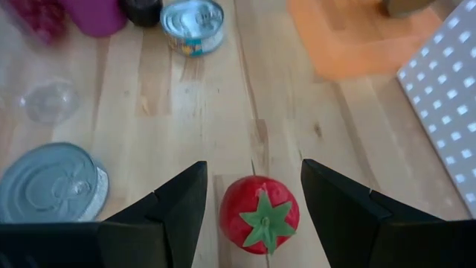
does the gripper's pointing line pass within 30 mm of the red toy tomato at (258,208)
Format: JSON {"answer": false}
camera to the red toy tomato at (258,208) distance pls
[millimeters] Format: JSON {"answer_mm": 184}
